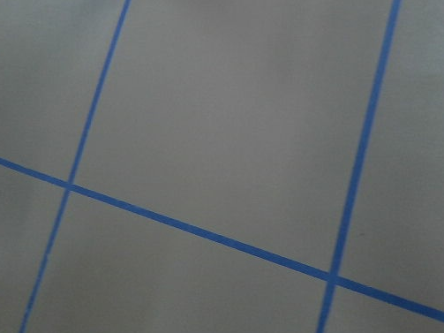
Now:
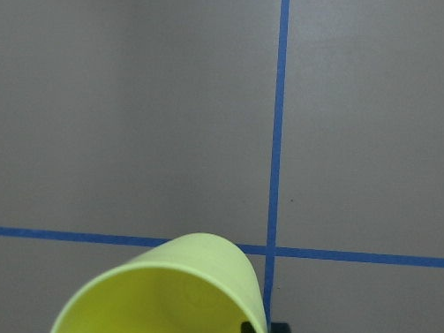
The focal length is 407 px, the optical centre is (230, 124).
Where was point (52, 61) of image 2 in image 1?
[170, 67]
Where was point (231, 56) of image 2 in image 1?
[325, 80]
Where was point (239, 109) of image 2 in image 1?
[323, 133]
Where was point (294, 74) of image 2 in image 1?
[386, 106]
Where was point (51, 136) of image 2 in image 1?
[159, 131]
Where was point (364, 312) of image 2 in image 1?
out of view
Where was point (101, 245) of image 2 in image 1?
[182, 232]
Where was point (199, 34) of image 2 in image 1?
[298, 56]
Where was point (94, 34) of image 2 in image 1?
[207, 47]
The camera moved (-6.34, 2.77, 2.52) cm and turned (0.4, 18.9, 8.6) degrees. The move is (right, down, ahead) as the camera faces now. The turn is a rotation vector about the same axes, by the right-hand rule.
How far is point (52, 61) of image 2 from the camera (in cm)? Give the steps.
Match in image 1: (170, 67)
Lens distortion: small
With the camera's turn undone = (170, 67) rotated by (-0.4, -18.9, -8.6) degrees = (12, 85)
Parallax in x = 12 − 52 = -40 px
Pixels from centre = 12 − 230 = -218 px
Depth = (focal length × move right − pixels from centre × move ahead) / parallax = (407 × (-6.34) − (-218) × 2.52) / (-40) = (-2580.38 − (-549.36)) / (-40) = -2031.02 / (-40) = 50.8 cm
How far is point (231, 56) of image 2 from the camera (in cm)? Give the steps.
Match in image 1: (325, 80)
Lens distortion: small
With the camera's turn undone = (325, 80) rotated by (-0.4, -18.9, -8.6) degrees = (182, 80)
Parallax in x = 182 − 231 = -49 px
Pixels from centre = 182 − 230 = -48 px
Depth = (focal length × move right − pixels from centre × move ahead) / parallax = (407 × (-6.34) − (-48) × 2.52) / (-49) = (-2580.38 − (-120.96)) / (-49) = -2459.42 / (-49) = 50.2 cm
